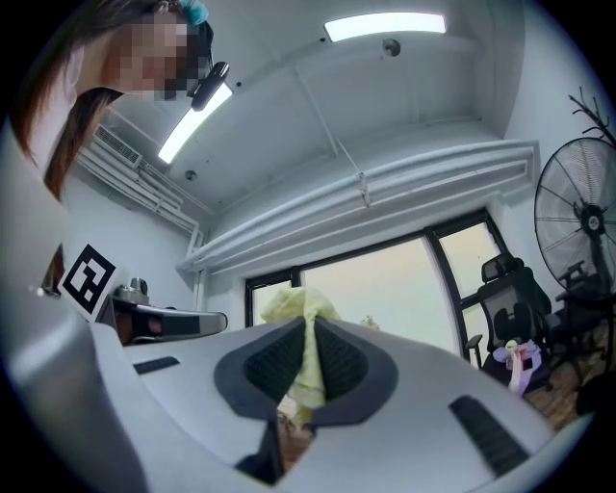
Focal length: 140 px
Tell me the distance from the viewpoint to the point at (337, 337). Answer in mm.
About 80mm.
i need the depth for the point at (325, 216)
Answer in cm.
About 141.0cm.
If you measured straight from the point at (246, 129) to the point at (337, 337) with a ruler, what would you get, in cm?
About 236.7cm.
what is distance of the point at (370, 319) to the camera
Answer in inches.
About 37.0in.
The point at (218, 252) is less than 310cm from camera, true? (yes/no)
Yes.
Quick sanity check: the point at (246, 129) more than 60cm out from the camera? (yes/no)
Yes.
